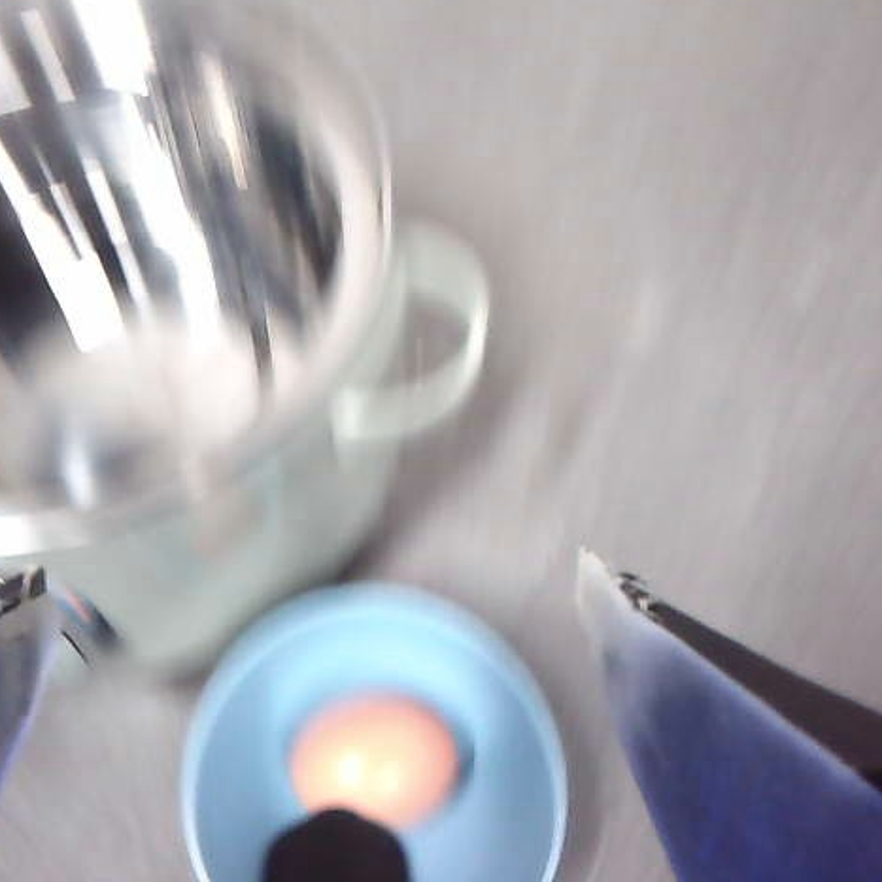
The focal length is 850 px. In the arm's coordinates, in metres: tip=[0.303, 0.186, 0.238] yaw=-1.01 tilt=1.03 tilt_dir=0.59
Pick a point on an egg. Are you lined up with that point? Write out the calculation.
Egg: pixel (376, 754)
Going straight down, the gripper lands at: (339, 863)
Gap right in the image ≈ 0.013 m
Gap up in the image ≈ 0.032 m
Image right, in the arm's axes = (cos(yaw), sin(yaw)) = (cos(-1.01), sin(-1.01)) = (0.532, -0.847)
Image up, in the arm's axes = (-sin(yaw), cos(yaw)) = (0.847, 0.532)
Move = gap right × image right + gap up × image up = 0.013 × (0.532, -0.847) + 0.032 × (0.847, 0.532) = (0.034, 0.006) m
Target = tip + move = (0.303, 0.186) + (0.034, 0.006) = (0.337, 0.192) m
Distance to move = √(0.034² + 0.006²) = 0.035 m
Lined up (within 0.02 m)? 0.035 ≥ 0.02, so no
